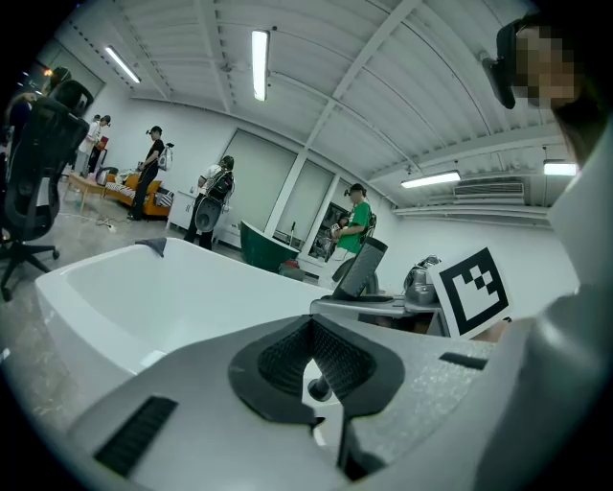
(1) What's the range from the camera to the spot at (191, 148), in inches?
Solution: about 94.5 inches
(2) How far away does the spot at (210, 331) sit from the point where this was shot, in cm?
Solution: about 67.1 centimeters
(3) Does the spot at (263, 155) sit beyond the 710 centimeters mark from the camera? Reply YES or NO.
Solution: NO
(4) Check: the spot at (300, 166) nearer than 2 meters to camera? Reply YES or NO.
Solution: NO
